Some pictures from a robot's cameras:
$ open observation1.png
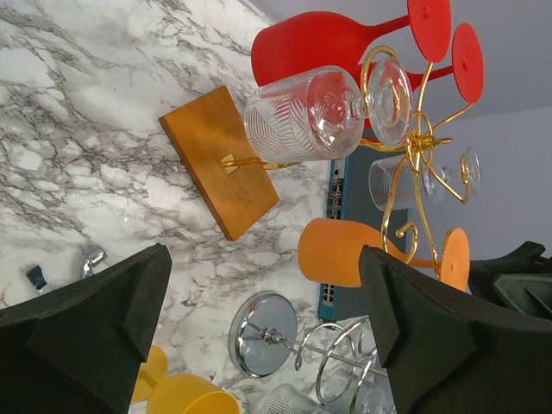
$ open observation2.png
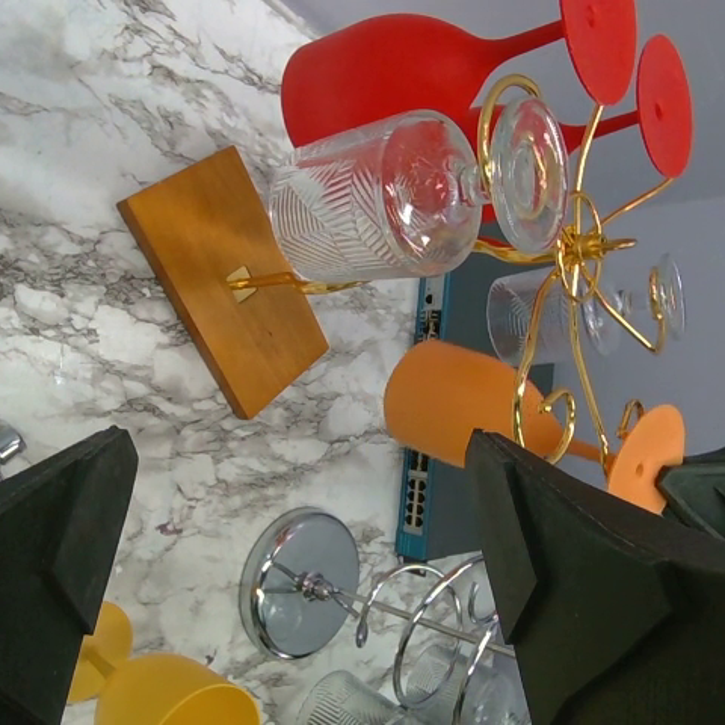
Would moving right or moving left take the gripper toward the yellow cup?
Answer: Left
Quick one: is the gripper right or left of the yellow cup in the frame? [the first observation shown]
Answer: Right
